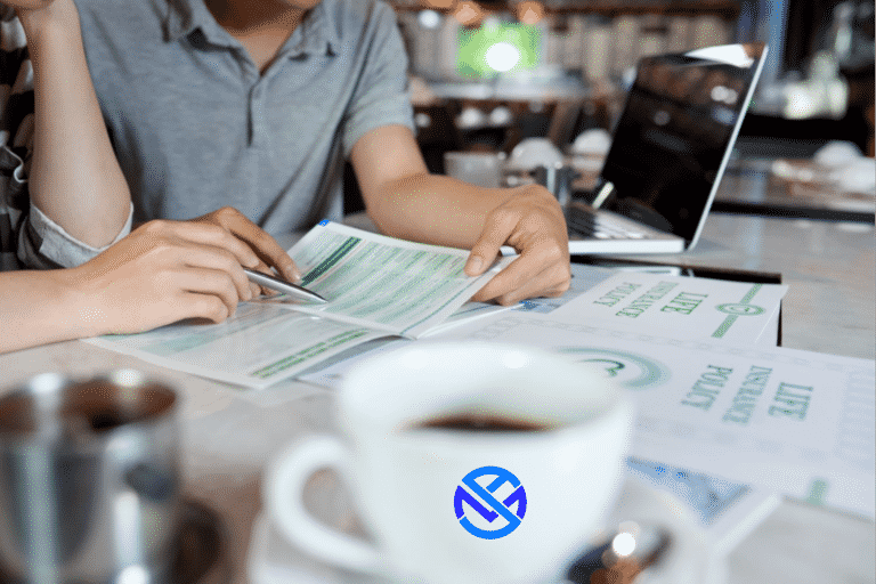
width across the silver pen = 0.4 in
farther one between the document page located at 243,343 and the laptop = The laptop
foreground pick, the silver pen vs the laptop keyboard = The silver pen
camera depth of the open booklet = 29.1 in
